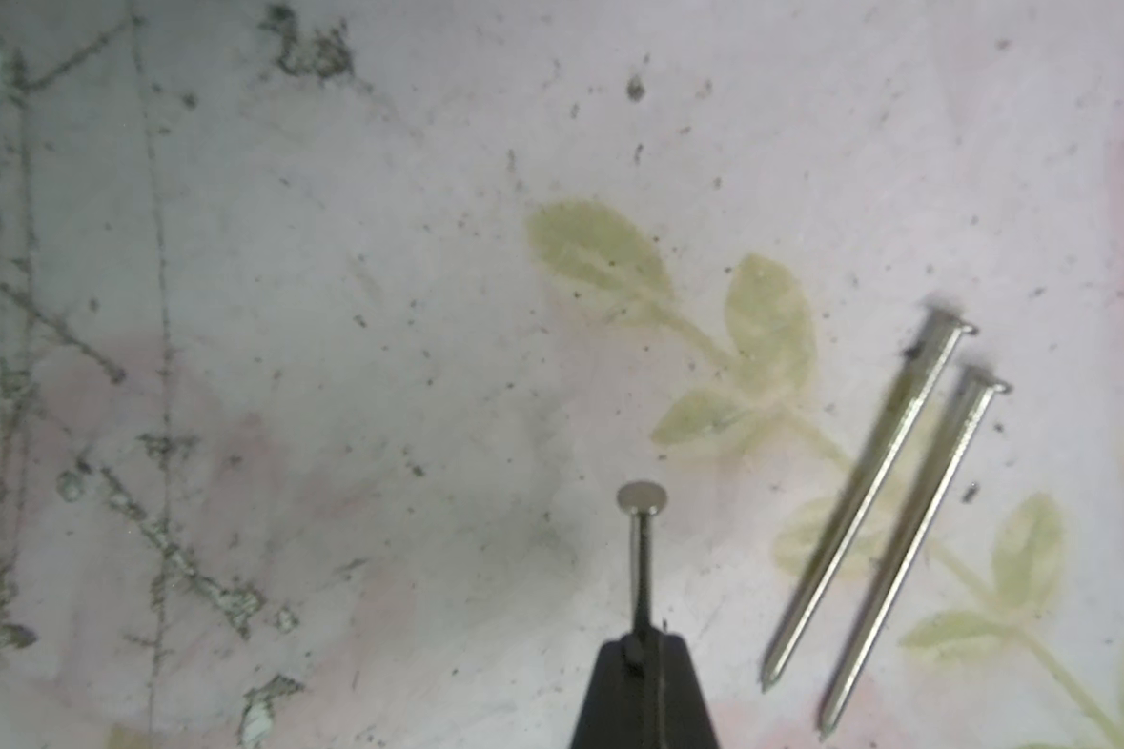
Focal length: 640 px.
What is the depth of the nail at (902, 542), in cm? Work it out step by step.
True size ≈ 6.0 cm
Edge pixels: (839, 666), (990, 373)
Apparent size = √((990 − 839)² + (666 − 373)²) = 330 px
Depth = focal length × true size ÷ apparent size = 640 × 6.0 ÷ 330 = 11.6 cm
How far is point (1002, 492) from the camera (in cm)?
11.7
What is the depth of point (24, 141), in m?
0.09
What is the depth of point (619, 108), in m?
0.10
